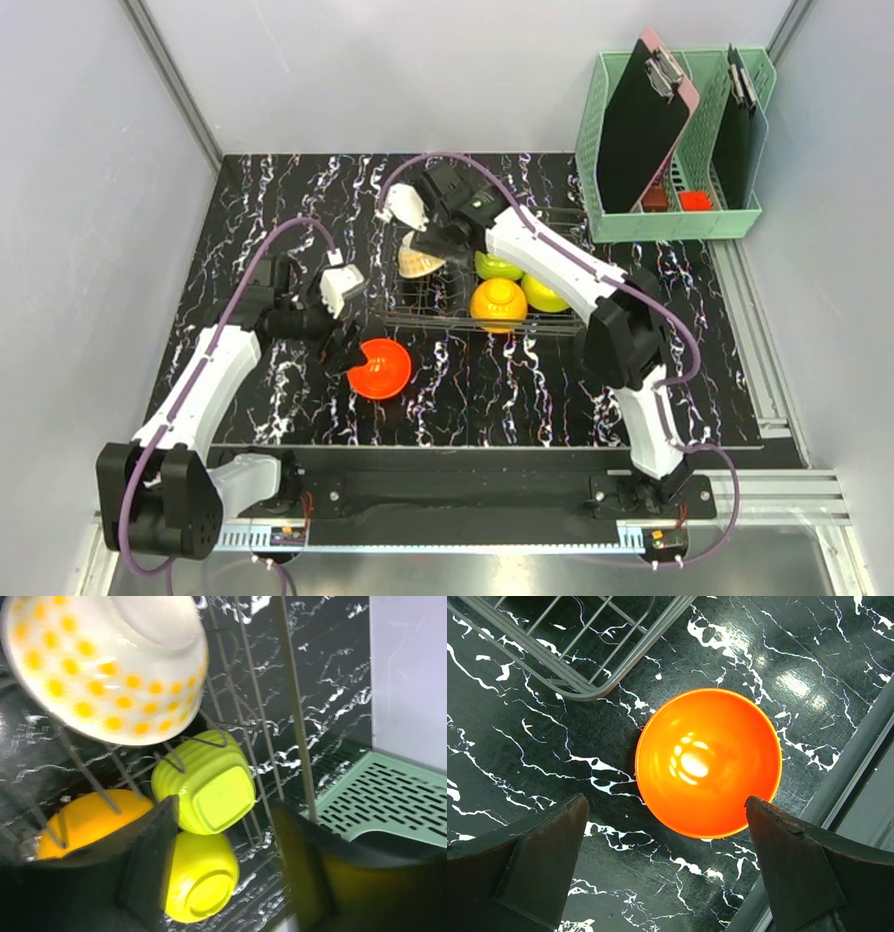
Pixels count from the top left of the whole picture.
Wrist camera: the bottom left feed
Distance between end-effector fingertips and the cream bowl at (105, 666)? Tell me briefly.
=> My estimate: 9.0 cm.
